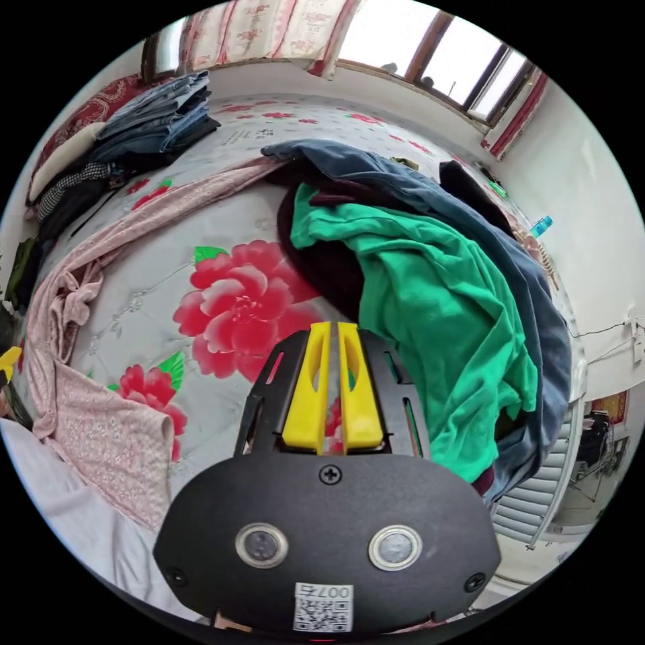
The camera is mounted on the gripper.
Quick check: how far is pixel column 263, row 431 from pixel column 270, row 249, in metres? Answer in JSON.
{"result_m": 0.272}

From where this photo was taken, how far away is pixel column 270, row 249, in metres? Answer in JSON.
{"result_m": 0.272}

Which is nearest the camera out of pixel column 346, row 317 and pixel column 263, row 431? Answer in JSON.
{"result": "pixel column 263, row 431"}

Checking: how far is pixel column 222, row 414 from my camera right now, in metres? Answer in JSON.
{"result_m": 0.193}

